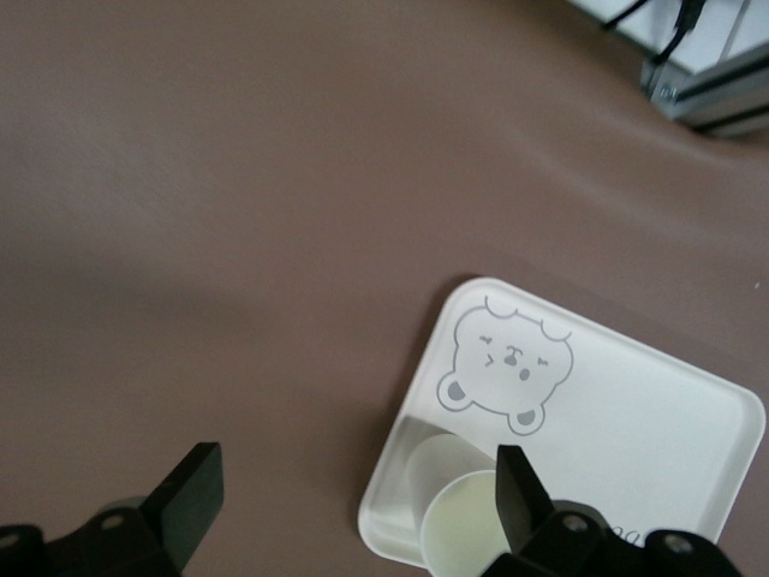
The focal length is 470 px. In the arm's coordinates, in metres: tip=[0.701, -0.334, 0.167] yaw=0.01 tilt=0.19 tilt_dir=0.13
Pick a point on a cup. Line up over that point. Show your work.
Cup: at (463, 528)
Where the gripper would land: (328, 366)
Gap right in the picture ≈ 0.069 m
Gap up in the picture ≈ -0.080 m
Picture right, in the arm's axes = (cos(yaw), sin(yaw)) = (cos(0.01), sin(0.01)) = (1.000, 0.010)
Picture up, in the arm's axes = (-sin(yaw), cos(yaw)) = (-0.010, 1.000)
Move = gap right × picture right + gap up × picture up = 0.069 × (1.000, 0.010) + (-0.080) × (-0.010, 1.000) = (0.070, -0.079) m
Goal = tip + move = (0.701, -0.334) + (0.070, -0.079) = (0.771, -0.413) m
Distance to move = √(0.070² + (-0.079)²) = 0.106 m
Lined up before the move (within 0.02 m)? 0.106 ≥ 0.02, so no
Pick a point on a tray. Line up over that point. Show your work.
Tray: at (637, 410)
Where the gripper would land: (328, 366)
Gap right in the picture ≈ 0.250 m
Gap up in the picture ≈ -0.052 m
Picture right, in the arm's axes = (cos(yaw), sin(yaw)) = (cos(0.01), sin(0.01)) = (1.000, 0.010)
Picture up, in the arm's axes = (-sin(yaw), cos(yaw)) = (-0.010, 1.000)
Move = gap right × picture right + gap up × picture up = 0.250 × (1.000, 0.010) + (-0.052) × (-0.010, 1.000) = (0.251, -0.049) m
Goal = tip + move = (0.701, -0.334) + (0.251, -0.049) = (0.952, -0.383) m
Distance to move = √(0.251² + (-0.049)²) = 0.256 m
Lined up before the move (within 0.02 m)? 0.256 ≥ 0.02, so no
